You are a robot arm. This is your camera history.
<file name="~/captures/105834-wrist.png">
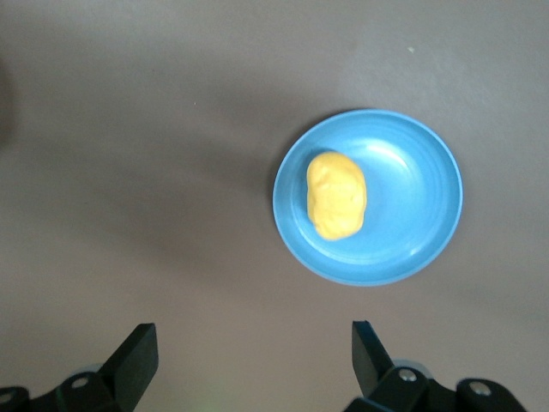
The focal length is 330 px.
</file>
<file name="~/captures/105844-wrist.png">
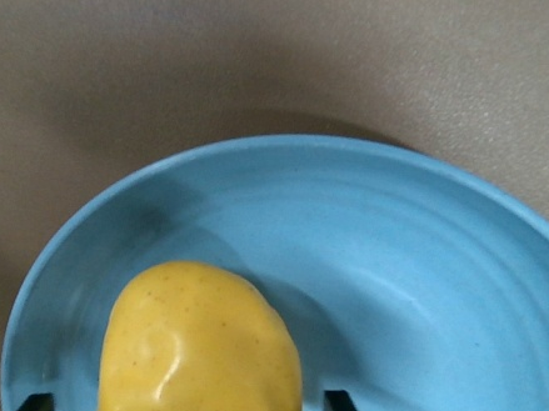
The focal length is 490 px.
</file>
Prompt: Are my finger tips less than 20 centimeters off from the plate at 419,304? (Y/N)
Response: Y

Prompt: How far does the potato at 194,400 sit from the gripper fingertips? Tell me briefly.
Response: 5.2 centimeters, roughly.

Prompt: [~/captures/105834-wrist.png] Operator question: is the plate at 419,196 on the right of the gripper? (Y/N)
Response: Y

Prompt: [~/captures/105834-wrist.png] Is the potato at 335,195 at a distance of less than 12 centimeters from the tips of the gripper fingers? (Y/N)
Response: N

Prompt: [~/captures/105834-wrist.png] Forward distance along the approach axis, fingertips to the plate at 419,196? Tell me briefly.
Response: 19.8 centimeters more.

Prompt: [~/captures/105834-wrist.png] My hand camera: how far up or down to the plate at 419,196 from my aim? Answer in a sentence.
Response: I'd say 4.8 centimeters up.

